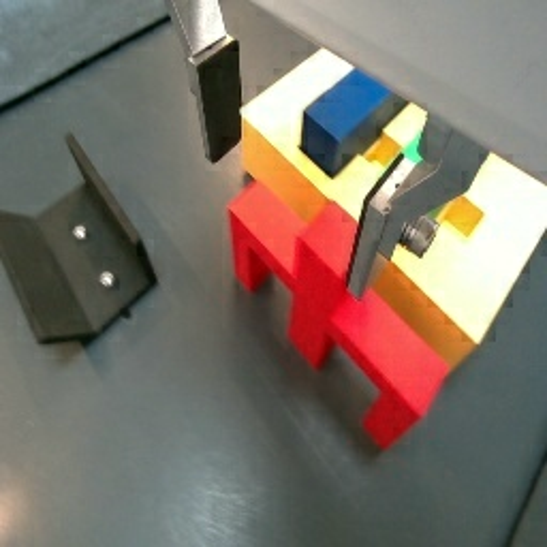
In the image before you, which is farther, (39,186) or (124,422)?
(39,186)

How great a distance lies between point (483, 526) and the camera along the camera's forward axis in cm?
21.3

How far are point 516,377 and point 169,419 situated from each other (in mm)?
262

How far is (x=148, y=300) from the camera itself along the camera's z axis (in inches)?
10.94

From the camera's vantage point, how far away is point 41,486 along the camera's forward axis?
221 mm

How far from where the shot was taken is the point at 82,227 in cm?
29.2

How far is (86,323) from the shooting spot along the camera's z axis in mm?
260

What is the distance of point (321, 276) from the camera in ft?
0.605

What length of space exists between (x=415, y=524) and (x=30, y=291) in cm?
29.5

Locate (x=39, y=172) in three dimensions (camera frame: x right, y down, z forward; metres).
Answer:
(-0.233, -0.078, 0.338)

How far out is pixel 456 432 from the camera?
23.6cm

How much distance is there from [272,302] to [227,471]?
10.3cm

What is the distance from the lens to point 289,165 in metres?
0.272

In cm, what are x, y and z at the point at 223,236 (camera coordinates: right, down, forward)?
(-4.0, -2.5, 30.5)

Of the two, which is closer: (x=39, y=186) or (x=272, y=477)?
(x=272, y=477)

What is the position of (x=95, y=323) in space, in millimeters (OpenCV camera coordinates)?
(-136, 30, 263)

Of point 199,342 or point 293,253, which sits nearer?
point 293,253

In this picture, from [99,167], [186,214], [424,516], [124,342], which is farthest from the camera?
[99,167]

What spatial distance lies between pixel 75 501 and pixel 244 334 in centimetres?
14.1

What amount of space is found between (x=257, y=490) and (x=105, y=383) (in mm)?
127

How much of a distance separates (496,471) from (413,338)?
10.8cm

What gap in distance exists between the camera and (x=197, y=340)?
264 mm

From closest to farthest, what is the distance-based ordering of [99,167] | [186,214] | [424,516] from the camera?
[424,516], [186,214], [99,167]
